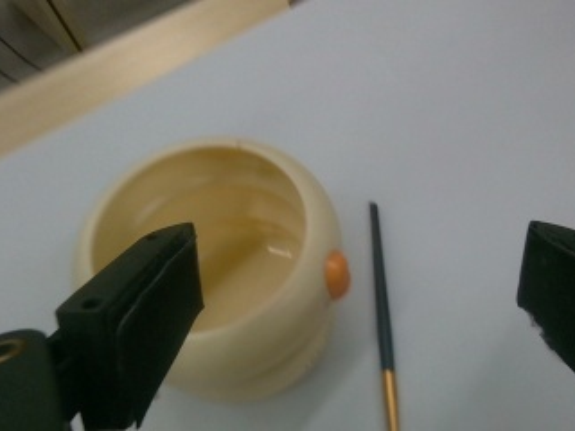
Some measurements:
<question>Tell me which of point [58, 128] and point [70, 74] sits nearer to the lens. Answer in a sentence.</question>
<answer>Between point [58, 128] and point [70, 74], the one more in the foreground is point [58, 128].</answer>
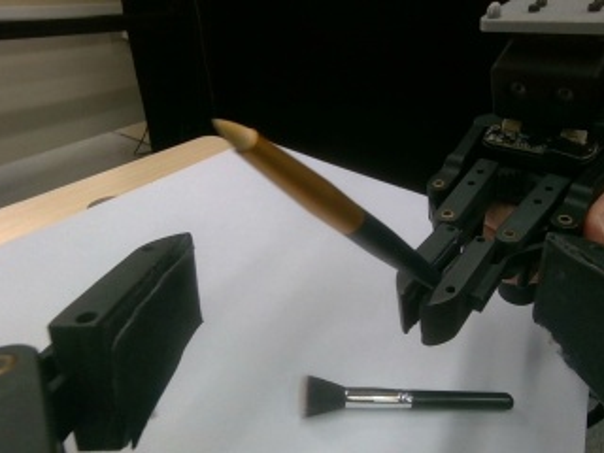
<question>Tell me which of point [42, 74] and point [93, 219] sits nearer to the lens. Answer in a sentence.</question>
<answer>Between point [42, 74] and point [93, 219], the one more in the foreground is point [93, 219].</answer>
